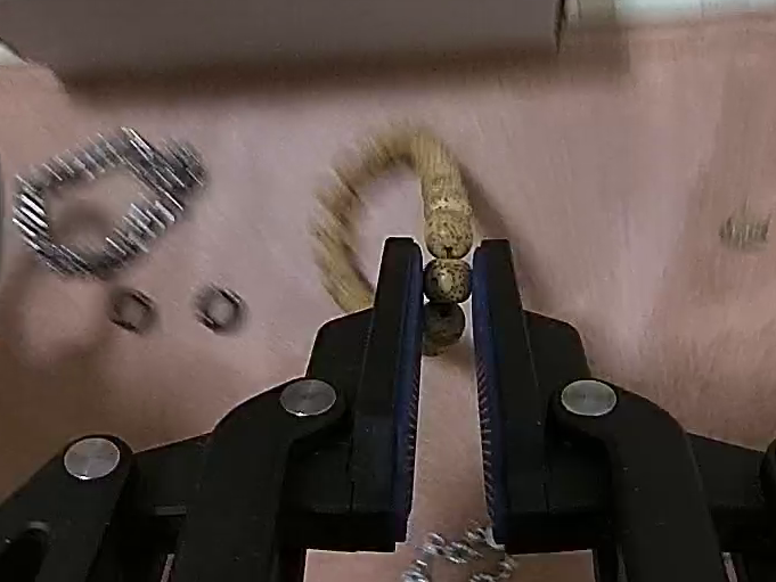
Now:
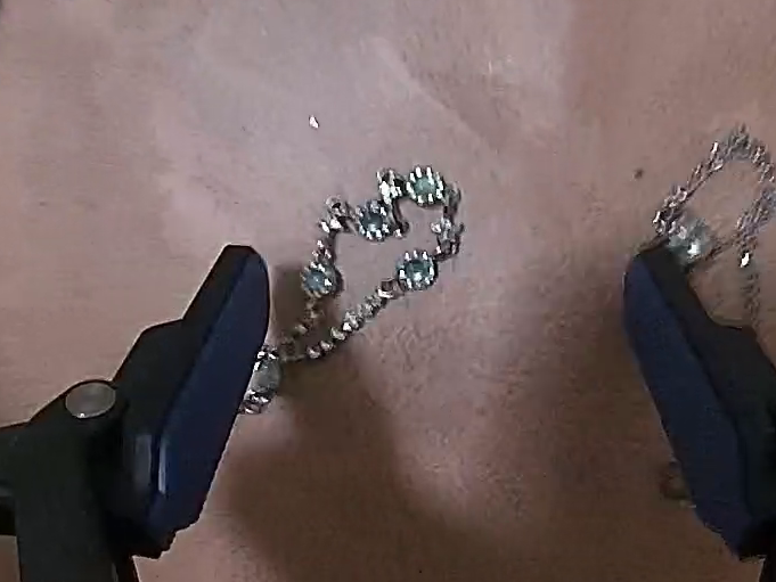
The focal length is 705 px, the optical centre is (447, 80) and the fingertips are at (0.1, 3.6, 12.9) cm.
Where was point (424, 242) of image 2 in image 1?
[492, 570]
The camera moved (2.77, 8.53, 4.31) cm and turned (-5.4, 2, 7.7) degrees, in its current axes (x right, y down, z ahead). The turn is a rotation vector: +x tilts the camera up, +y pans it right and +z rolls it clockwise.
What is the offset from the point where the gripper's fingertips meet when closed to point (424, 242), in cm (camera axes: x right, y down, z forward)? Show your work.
Same point in image 1: (492, 570)
Lens distortion: too large to triangulate
Depth by eye ≈ 12.8 cm
Right of the camera = (x - centre x) * depth / focal length = (424 - 447) * 12.8 / 705 = -0.4 cm
Down from the camera = (y - centre y) * depth / focal length = (242 - 80) * 12.8 / 705 = 2.9 cm
Offset = (right, down, depth) - fingertips = (-0.4, 2.9, 12.8) - (0.1, 3.6, 12.9) = (-0.5, -0.7, -0.1) cm
Between the fingers? yes
